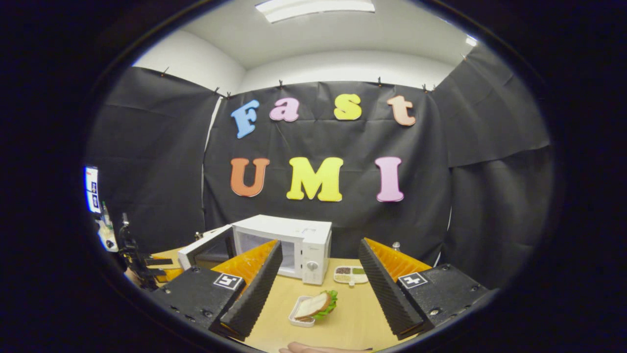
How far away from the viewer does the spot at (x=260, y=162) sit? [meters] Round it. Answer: It's about 1.02m away.
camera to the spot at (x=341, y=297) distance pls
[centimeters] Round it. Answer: The spot at (x=341, y=297) sits about 40cm away.
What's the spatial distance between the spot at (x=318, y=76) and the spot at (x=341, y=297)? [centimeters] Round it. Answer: Close to 180cm.
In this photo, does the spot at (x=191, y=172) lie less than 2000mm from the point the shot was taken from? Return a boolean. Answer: True
